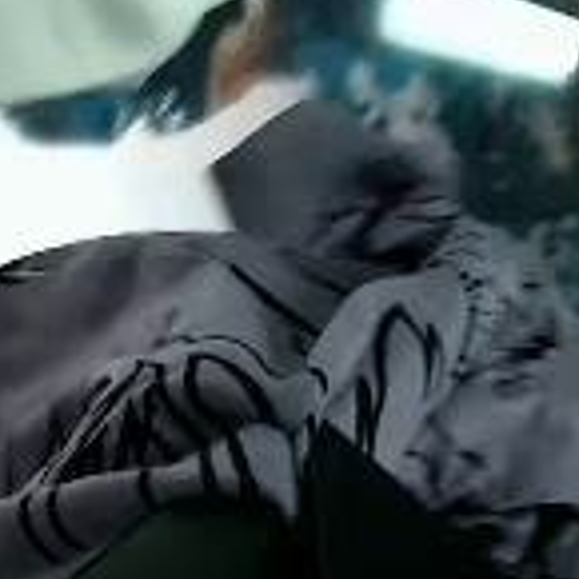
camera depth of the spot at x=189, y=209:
393 millimeters
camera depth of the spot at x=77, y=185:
357 millimeters
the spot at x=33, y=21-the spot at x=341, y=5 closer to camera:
the spot at x=33, y=21
